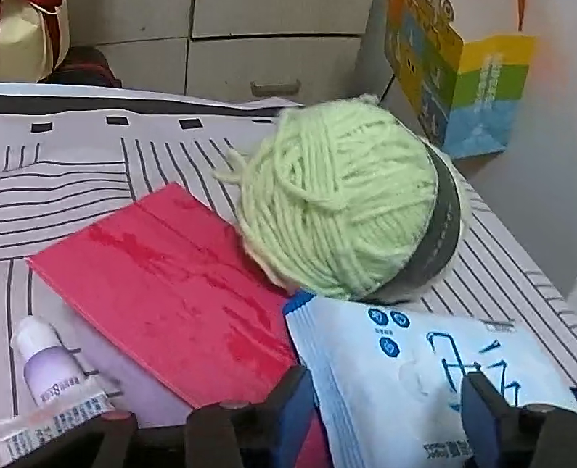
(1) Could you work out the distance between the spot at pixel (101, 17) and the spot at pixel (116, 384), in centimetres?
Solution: 81.0
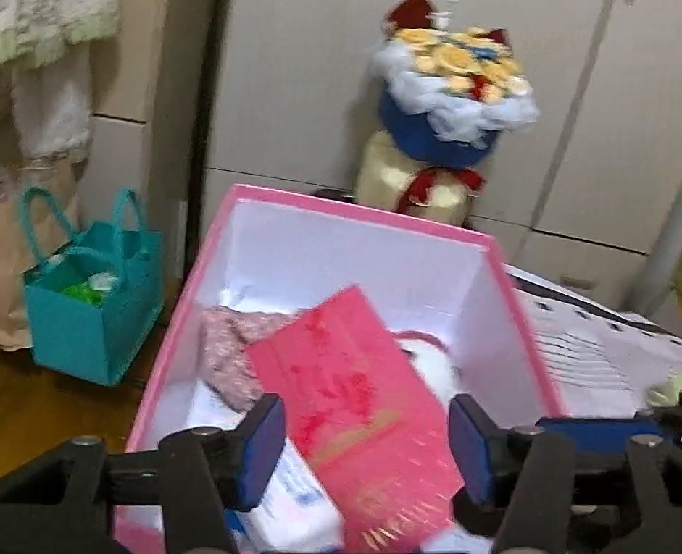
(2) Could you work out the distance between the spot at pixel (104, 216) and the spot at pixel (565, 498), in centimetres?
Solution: 134.0
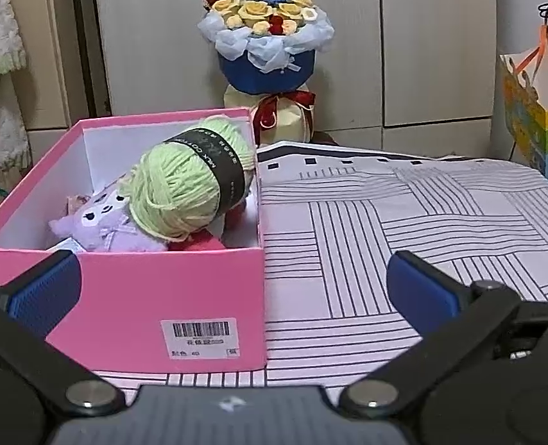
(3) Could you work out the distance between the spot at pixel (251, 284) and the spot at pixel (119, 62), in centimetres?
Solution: 98.4
